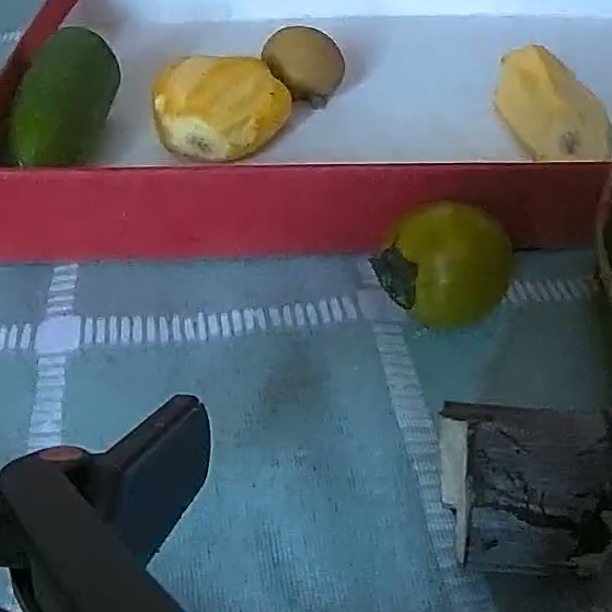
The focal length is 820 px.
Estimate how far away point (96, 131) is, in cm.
26.2
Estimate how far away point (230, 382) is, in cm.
19.6
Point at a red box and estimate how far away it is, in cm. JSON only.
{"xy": [273, 217], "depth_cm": 22.4}
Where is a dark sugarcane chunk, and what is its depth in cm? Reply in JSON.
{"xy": [529, 504], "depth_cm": 13.7}
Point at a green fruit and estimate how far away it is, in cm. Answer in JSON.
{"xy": [447, 265], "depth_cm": 20.2}
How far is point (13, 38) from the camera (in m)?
0.355
